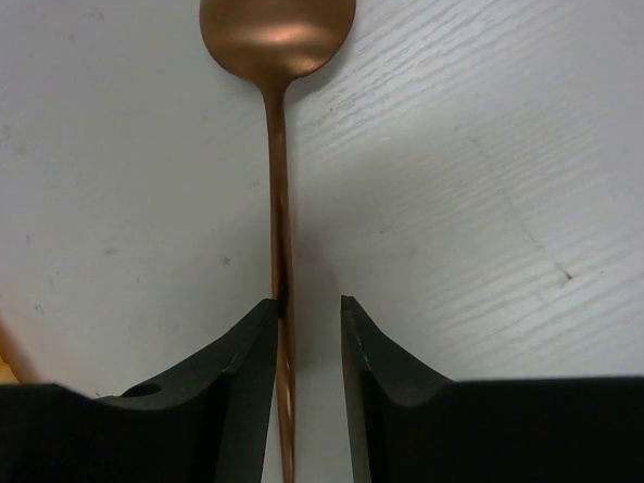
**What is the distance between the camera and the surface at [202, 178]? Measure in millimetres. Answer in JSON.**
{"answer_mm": 159}

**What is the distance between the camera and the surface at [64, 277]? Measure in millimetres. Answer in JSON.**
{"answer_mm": 174}

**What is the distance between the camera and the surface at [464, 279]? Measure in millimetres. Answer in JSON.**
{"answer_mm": 156}

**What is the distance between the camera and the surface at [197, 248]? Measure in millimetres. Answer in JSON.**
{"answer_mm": 165}

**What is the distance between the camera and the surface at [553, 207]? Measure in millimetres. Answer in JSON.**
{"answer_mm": 147}

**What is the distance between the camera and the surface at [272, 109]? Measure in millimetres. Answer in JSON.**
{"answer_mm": 143}

